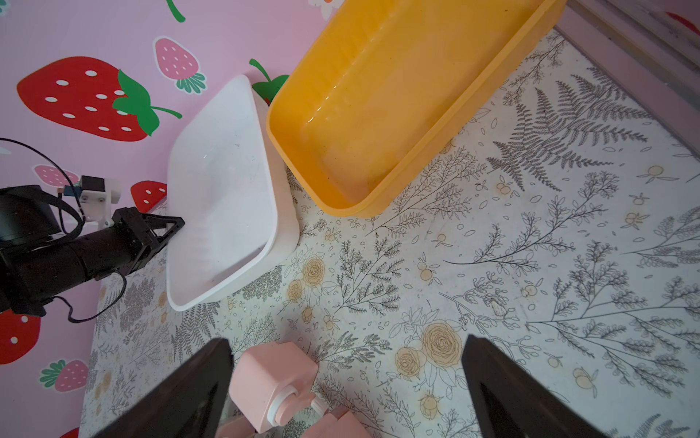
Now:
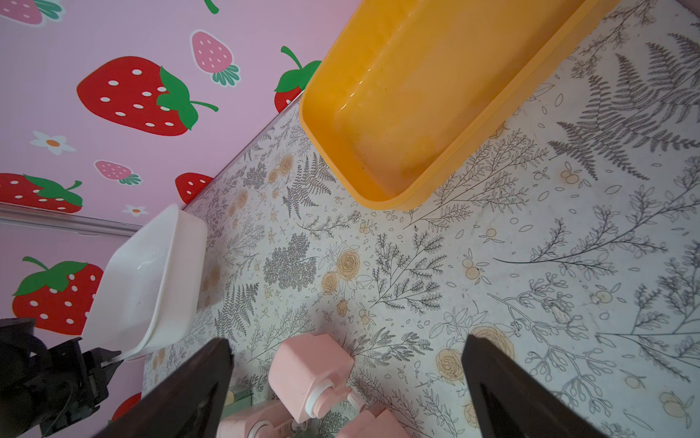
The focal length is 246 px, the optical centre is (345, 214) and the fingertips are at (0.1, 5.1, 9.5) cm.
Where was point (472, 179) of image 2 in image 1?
[425, 190]
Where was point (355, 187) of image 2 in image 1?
[320, 196]
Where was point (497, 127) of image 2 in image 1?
[445, 144]
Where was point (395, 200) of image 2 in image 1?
[356, 208]
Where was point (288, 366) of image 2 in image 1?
[251, 377]
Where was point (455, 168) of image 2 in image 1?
[410, 179]
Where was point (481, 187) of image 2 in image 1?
[432, 197]
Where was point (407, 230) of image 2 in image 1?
[368, 237]
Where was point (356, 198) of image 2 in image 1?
[321, 207]
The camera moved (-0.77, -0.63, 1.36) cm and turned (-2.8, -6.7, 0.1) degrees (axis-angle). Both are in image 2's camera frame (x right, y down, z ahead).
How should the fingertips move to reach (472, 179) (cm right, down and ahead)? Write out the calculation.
In image 1: (425, 190)
Lens distortion: small
With the camera's turn undone = (425, 190) rotated by (2.8, 6.7, -0.1) degrees = (459, 176)
Disparity in x = 459 - 472 = -13 px
Pixels from centre = 459 - 345 = 114 px
Depth = (focal length * move right - pixels from centre * move ahead) / disparity = (246 * (-0.77) - 114 * 1.36) / (-13) = (-189.42 - 155.04) / (-13) = -344.46 / (-13) = 26.5 cm
Right of the camera: about 13.7 cm
Down from the camera: about -3.5 cm
Offset = (right, down, depth) - fingertips = (13.7, -3.5, 26.5) - (0.1, 5.1, 9.5) = (13.6, -8.6, 17.0) cm
Is that point where the fingertips would close? no
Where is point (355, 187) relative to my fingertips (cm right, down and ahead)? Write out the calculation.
In image 1: (320, 196)
Lens distortion: small
With the camera's turn undone = (320, 196) rotated by (2.8, 6.7, -0.1) degrees = (349, 184)
Disparity in x = 349 - 355 = -6 px, too small to triangulate
Depth by eye: about 28.0 cm
Right of the camera: about 1.2 cm
Down from the camera: about -2.9 cm
Offset = (right, down, depth) - fingertips = (1.2, -2.9, 28.0) - (0.1, 5.1, 9.5) = (1.1, -8.0, 18.5) cm
Is that point where the fingertips would close? no
